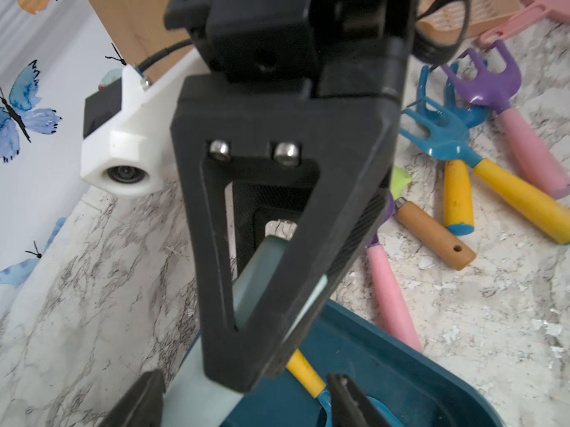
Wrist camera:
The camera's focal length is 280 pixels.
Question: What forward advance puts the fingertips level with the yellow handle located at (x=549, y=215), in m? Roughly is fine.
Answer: about 0.18 meters

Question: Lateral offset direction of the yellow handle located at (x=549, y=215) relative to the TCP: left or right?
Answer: right

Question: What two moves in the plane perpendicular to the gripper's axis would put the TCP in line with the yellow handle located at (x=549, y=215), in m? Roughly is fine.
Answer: 0.28 meters to the right; 0.02 meters down

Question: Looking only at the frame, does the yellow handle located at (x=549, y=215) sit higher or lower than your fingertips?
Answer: higher

